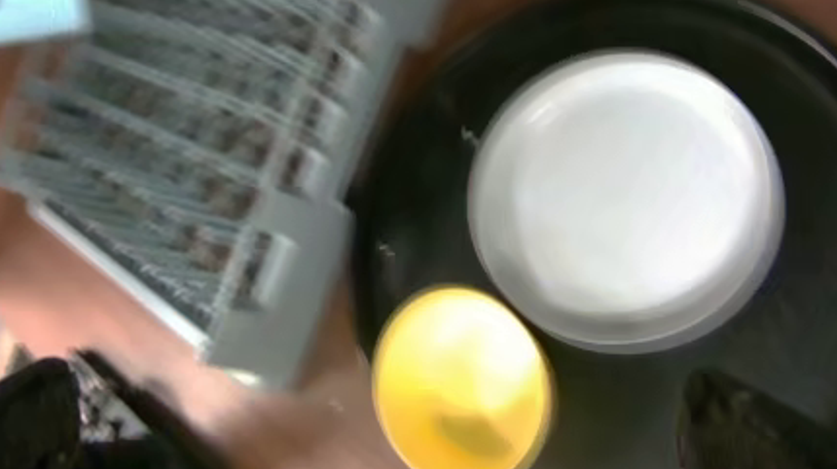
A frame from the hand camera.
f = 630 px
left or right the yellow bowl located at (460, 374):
Right.
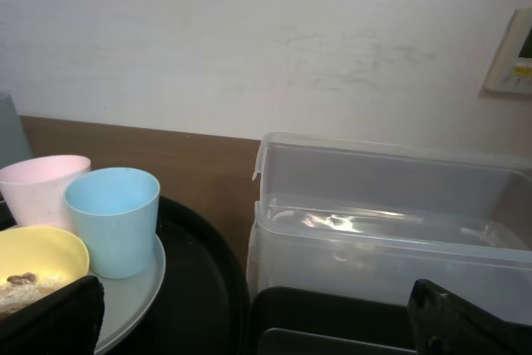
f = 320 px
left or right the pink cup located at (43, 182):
Left.
